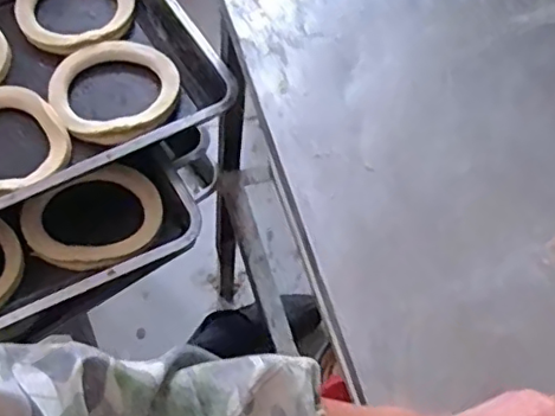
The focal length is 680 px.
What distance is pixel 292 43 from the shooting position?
0.718m

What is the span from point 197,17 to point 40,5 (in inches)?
35.22

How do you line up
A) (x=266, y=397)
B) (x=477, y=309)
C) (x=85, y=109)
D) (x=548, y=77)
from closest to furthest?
1. (x=266, y=397)
2. (x=477, y=309)
3. (x=548, y=77)
4. (x=85, y=109)

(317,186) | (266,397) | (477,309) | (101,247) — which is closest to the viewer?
(266,397)

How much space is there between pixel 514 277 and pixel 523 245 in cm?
3.3

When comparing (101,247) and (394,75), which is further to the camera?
(101,247)

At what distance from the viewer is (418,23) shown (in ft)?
2.421

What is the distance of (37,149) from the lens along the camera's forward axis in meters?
0.797

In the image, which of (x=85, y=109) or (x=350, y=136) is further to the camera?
(x=85, y=109)

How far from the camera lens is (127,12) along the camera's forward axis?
3.092 feet

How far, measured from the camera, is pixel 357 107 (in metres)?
0.686

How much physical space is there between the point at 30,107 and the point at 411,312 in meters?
0.540

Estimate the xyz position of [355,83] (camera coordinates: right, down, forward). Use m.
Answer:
(0.073, -0.122, 0.701)

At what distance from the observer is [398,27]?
735 mm

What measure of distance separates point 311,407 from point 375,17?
1.543 ft

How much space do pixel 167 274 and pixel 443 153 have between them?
0.891 metres

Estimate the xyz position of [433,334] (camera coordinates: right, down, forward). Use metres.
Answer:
(0.117, 0.098, 0.547)

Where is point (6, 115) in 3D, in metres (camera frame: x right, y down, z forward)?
(-0.347, -0.120, 0.831)

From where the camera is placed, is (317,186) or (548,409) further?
(317,186)

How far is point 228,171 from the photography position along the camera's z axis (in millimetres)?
1048

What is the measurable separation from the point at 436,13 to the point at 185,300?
887mm

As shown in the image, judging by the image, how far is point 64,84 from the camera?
0.861 meters

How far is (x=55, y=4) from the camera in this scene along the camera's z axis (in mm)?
974
